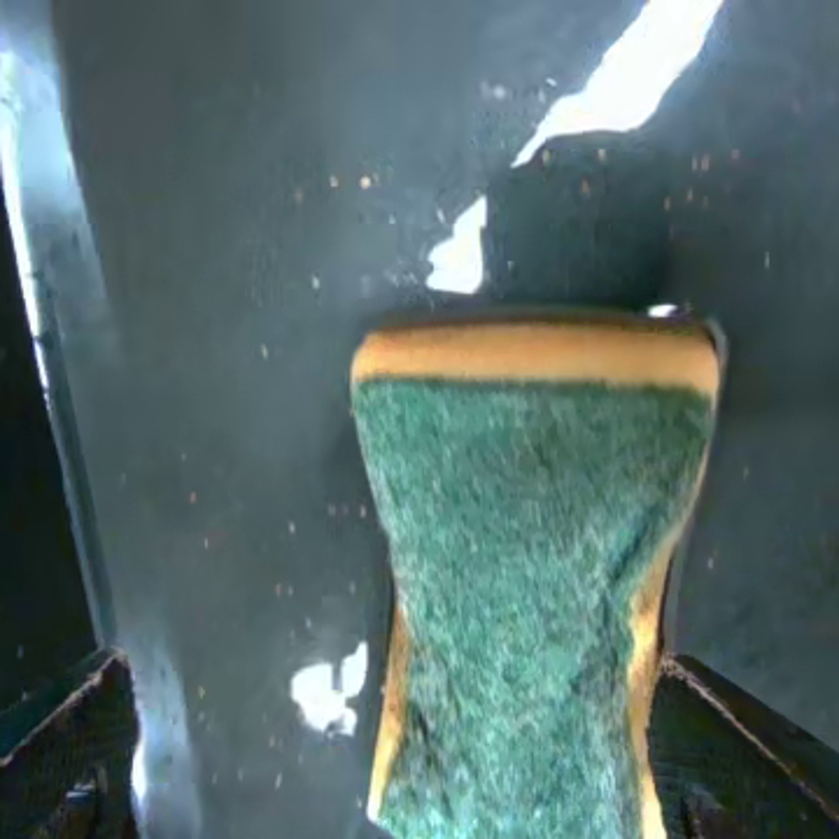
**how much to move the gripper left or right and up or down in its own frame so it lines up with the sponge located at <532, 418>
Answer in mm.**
right: 20 mm, then up: 27 mm

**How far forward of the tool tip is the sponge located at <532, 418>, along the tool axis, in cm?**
2.5 cm

